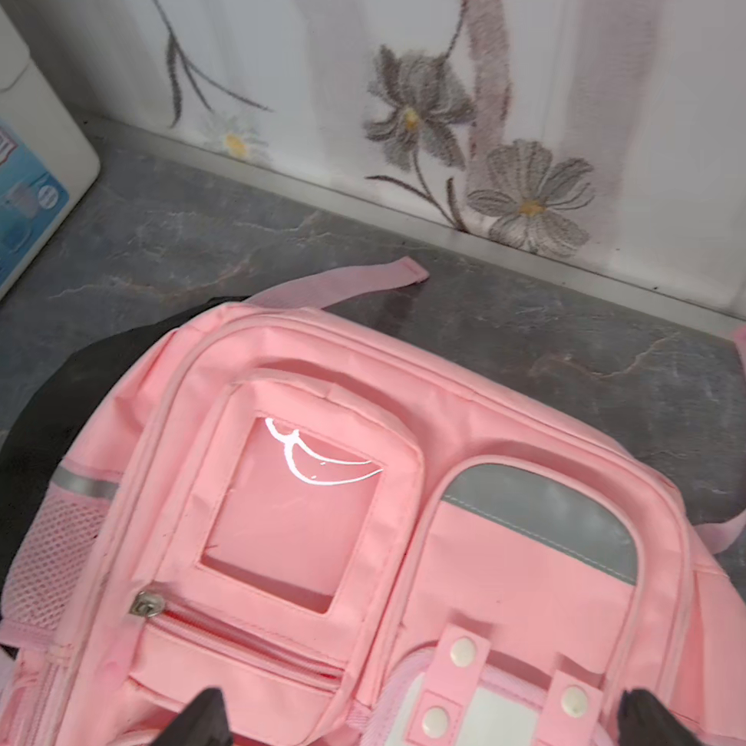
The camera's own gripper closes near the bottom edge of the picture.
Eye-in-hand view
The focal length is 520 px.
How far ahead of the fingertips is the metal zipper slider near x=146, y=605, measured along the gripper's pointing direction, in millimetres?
120
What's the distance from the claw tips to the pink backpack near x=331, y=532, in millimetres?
173
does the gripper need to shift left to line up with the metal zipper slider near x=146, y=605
Yep
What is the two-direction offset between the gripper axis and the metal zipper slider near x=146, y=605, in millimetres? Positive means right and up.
(-129, -92)
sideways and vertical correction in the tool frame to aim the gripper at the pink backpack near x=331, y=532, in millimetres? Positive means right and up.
(-44, -74)
